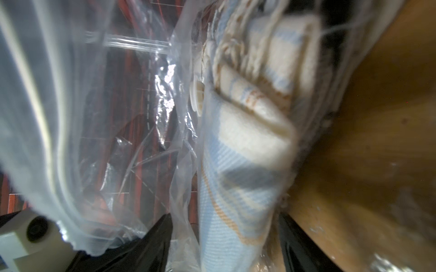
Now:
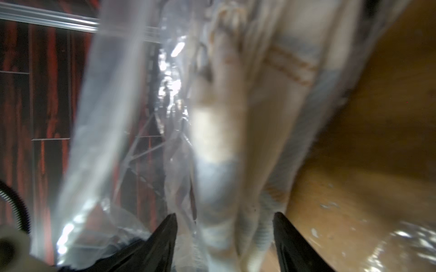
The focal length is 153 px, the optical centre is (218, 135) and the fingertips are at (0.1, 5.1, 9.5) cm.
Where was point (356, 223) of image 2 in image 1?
[337, 252]
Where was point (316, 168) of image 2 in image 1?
[306, 189]
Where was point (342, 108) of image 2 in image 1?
[326, 131]
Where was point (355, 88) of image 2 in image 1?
[339, 112]
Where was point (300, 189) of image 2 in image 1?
[293, 209]
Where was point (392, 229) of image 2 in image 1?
[369, 261]
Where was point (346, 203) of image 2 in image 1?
[330, 229]
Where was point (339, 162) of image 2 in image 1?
[325, 185]
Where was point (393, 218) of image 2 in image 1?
[367, 251]
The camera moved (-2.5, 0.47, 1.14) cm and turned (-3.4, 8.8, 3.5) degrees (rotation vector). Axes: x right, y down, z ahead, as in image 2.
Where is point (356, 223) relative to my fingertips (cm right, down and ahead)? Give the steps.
Match in image 1: (337, 252)
Lens distortion: small
With the camera's turn undone = (337, 252) rotated by (3.4, -8.8, -3.5) degrees = (305, 222)
Shift in x = 305 - 356 = -51 px
Pixels from centre = 305 - 218 = 87 px
Depth = (focal length * move right - pixels from centre * move ahead) / shift = (153 * (-2.5) - 87 * 1.14) / (-51) = (-382.5 - 99.18) / (-51) = -481.68 / (-51) = 9.4 cm
Right of the camera: about 8.6 cm
Down from the camera: about 5.1 cm
Offset = (right, down, depth) - fingertips = (8.6, 5.1, 9.4) - (0.1, 5.1, 9.5) = (8.5, 0.0, -0.1) cm
If I closed now, would that point be between the fingertips? no
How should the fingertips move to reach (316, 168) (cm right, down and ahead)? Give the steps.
Match in image 1: (306, 189)
Lens distortion: small
With the camera's turn undone = (306, 189) rotated by (3.4, -8.8, -3.5) degrees = (278, 171)
Shift in x = 278 - 316 = -38 px
Pixels from centre = 278 - 218 = 60 px
Depth = (focal length * move right - pixels from centre * move ahead) / shift = (153 * (-2.5) - 60 * 1.14) / (-38) = (-382.5 - 68.4) / (-38) = -450.9 / (-38) = 11.9 cm
Right of the camera: about 7.7 cm
Down from the camera: about 2.4 cm
Offset = (right, down, depth) - fingertips = (7.7, 2.4, 11.9) - (0.1, 5.1, 9.5) = (7.6, -2.7, 2.4) cm
If I closed now, would that point be between the fingertips? no
